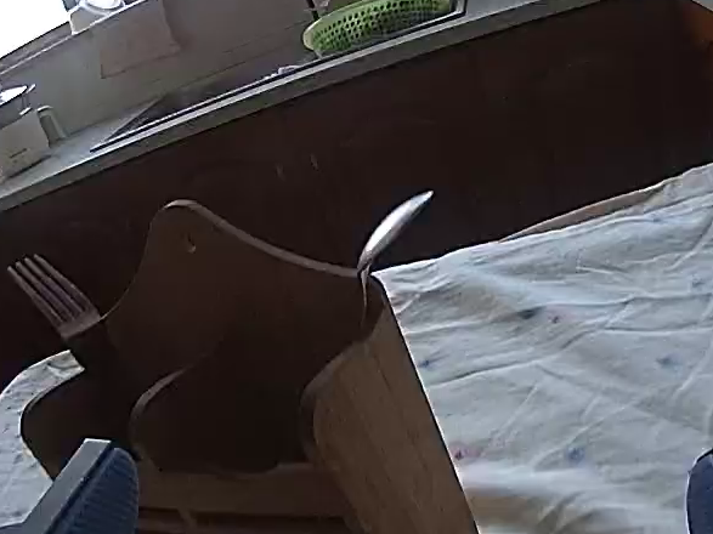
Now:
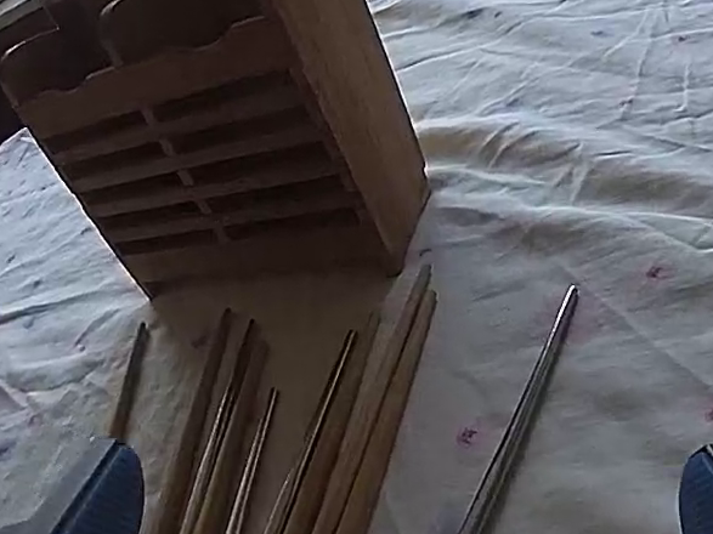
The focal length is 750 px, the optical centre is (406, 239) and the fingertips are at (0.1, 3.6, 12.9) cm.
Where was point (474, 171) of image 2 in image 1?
out of view
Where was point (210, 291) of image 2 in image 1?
out of view
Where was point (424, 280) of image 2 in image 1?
out of view
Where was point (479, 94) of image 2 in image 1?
[536, 436]
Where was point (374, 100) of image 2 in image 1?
[429, 504]
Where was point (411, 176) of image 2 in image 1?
out of view
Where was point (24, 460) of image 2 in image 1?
out of view
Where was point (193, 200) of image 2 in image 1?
out of view
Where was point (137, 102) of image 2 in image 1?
[175, 504]
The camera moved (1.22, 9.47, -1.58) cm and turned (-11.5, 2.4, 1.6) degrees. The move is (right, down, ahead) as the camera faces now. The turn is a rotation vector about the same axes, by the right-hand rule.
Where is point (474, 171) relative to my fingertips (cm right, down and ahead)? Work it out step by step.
Match in image 1: out of view, so can't triangulate
Depth ≈ 32.0 cm
Right of the camera = (x - centre x) · depth / focal length = (474 - 406) · 32.0 / 750 = 2.9 cm
Down from the camera = (y - centre y) · depth / focal length = (171 - 239) · 32.0 / 750 = -2.9 cm
From the fingertips = (right, down, depth) - fingertips = (2.9, -2.9, 32.0) - (0.1, 3.6, 12.9) = (2.8, -6.5, 19.1) cm
Would closing now pinch that exact spot? no
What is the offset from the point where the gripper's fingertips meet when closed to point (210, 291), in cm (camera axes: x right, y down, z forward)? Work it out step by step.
Match in image 1: out of view, so can't triangulate
Depth ≈ 32.0 cm
Right of the camera ≈ -8.6 cm
Down from the camera ≈ 2.3 cm
From the fingertips = (right, down, depth) - fingertips = (-8.6, 2.3, 32.0) - (0.1, 3.6, 12.9) = (-8.7, -1.3, 19.1) cm
Would closing now pinch that exact spot? no
